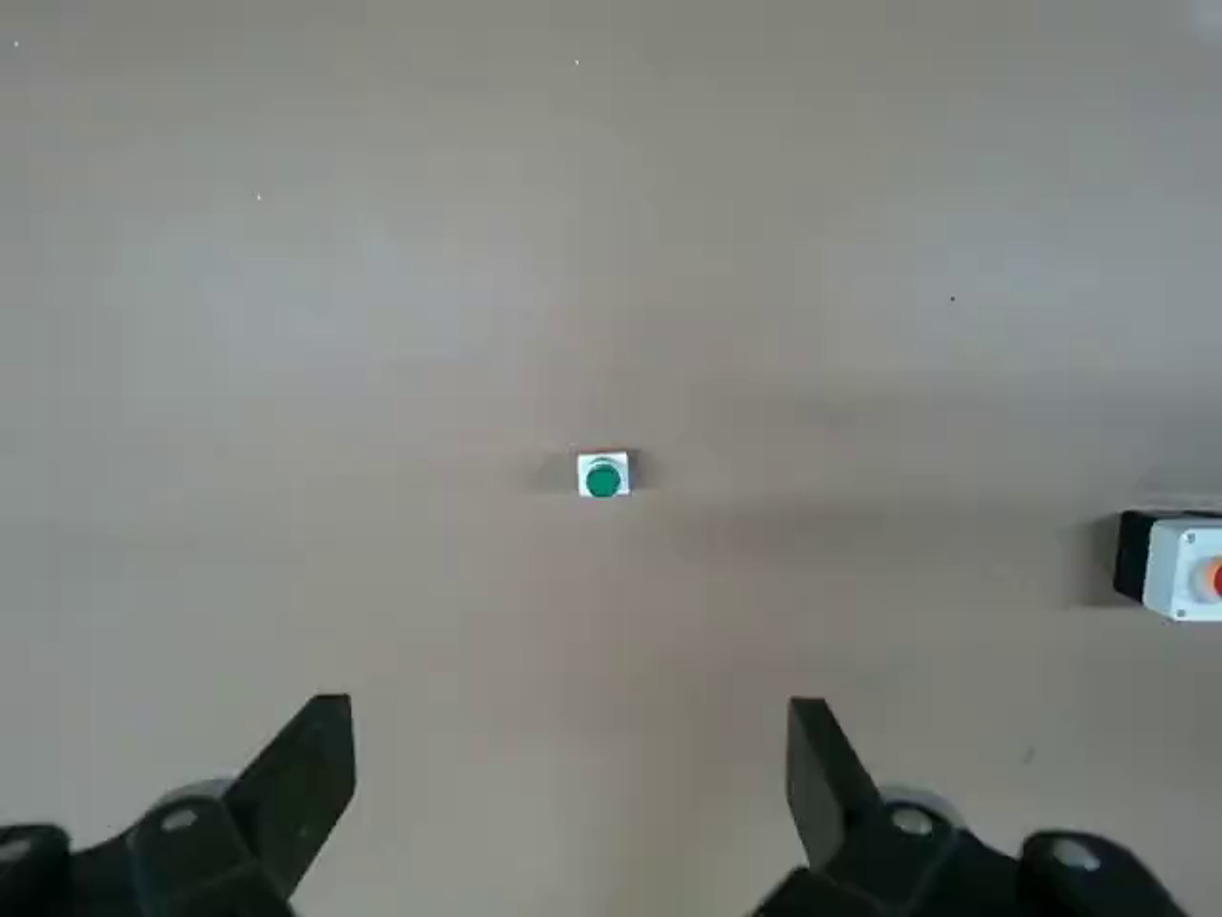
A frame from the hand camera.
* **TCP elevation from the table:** 435 mm.
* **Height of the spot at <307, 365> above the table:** 0 mm.
